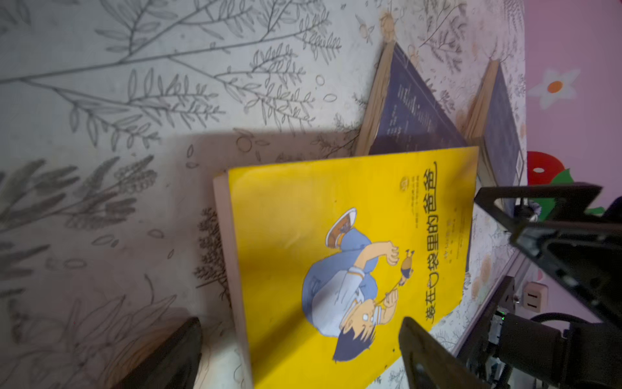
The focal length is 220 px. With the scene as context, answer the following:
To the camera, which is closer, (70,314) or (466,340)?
(70,314)

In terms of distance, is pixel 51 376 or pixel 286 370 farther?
pixel 286 370

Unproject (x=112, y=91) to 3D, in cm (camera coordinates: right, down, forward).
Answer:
(-6.8, -3.8, 7.8)

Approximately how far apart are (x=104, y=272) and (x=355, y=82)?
0.532 feet

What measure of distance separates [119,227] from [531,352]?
1.401 ft

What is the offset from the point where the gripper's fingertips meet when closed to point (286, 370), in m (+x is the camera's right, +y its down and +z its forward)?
(-0.006, 0.024, 0.011)

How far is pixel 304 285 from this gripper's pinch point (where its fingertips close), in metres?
0.017

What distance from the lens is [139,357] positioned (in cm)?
8.6

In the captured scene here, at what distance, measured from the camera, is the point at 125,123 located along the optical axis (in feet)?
0.265

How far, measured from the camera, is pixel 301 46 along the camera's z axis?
4.80 inches

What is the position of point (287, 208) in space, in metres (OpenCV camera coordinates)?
(-0.006, 0.002, 0.089)

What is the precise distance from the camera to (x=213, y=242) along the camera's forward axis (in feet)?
0.329

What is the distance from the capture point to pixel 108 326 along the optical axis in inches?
3.16

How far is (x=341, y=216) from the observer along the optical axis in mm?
108

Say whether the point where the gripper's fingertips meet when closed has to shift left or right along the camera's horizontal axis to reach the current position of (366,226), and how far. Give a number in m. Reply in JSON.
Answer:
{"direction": "right", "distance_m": 0.036}

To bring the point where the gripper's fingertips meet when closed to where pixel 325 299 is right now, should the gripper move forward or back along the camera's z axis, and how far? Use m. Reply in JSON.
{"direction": "forward", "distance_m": 0.018}

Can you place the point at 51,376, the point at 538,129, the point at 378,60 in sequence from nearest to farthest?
the point at 51,376 → the point at 378,60 → the point at 538,129

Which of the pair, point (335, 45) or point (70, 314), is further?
point (335, 45)

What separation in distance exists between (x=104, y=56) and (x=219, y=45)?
1.67 inches

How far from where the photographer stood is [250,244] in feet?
0.271

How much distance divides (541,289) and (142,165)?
610 mm

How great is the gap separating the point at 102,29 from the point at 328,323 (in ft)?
0.491

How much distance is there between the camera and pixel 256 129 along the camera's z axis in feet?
0.358

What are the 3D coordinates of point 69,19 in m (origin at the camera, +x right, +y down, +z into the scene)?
(-0.077, -0.057, 0.072)

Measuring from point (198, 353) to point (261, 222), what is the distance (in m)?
0.056

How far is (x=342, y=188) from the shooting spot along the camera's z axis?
0.105 m

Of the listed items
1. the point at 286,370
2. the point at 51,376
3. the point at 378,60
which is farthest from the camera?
the point at 378,60
